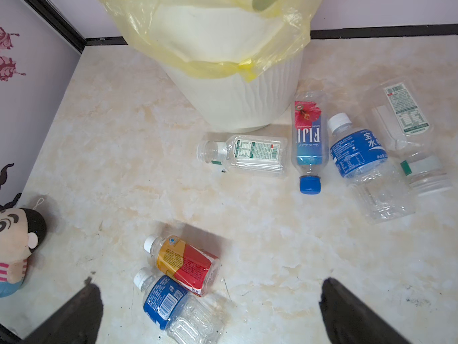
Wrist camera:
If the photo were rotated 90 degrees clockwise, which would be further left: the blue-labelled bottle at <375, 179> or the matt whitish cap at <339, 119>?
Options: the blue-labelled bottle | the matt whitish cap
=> the blue-labelled bottle
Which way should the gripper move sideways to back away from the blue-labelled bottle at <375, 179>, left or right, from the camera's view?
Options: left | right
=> left
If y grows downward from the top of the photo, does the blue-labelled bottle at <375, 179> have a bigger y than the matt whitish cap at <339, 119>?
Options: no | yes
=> yes
